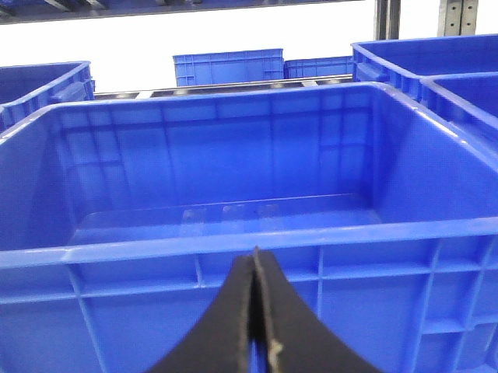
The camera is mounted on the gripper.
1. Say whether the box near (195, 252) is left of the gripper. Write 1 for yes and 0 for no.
1
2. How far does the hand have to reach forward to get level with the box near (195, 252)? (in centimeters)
7.9 cm from the fingertips.
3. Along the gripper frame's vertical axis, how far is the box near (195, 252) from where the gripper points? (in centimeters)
Move the gripper 3.8 cm down.
